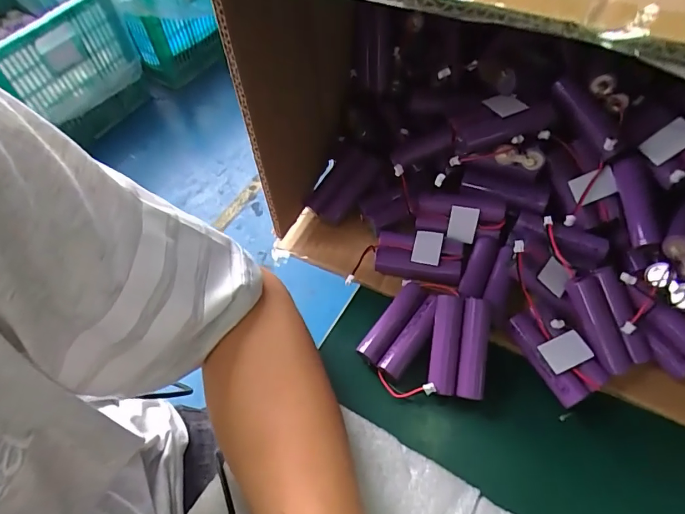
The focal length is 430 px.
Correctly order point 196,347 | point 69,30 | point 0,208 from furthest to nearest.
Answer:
1. point 69,30
2. point 196,347
3. point 0,208

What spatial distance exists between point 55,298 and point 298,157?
29.8 centimetres

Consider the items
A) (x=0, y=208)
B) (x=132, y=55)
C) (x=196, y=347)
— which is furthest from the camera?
(x=132, y=55)

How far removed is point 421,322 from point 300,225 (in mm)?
137

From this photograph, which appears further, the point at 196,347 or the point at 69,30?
the point at 69,30

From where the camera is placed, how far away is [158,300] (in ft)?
0.718

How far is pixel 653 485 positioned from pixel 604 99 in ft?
0.824

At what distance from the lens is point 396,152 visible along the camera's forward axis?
14.32 inches

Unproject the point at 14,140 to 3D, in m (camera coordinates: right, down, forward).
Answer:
(-0.132, -0.047, 0.174)

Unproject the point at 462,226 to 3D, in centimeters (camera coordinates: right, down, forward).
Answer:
(9.4, -2.4, 34.0)

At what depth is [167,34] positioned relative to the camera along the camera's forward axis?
1.452 meters

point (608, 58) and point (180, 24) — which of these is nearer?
point (608, 58)

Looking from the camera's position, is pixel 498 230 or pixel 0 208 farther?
pixel 498 230

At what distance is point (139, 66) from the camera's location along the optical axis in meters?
1.541

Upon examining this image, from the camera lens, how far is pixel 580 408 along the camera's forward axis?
29.0 centimetres

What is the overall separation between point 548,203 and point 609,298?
83mm

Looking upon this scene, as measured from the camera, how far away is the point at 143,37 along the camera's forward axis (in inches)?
57.59

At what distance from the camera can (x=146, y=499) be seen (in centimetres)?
38.3

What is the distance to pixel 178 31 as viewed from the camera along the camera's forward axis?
143.1 centimetres

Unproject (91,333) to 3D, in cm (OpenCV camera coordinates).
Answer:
(-12.3, 3.8, 21.3)

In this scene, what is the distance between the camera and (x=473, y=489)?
261 millimetres
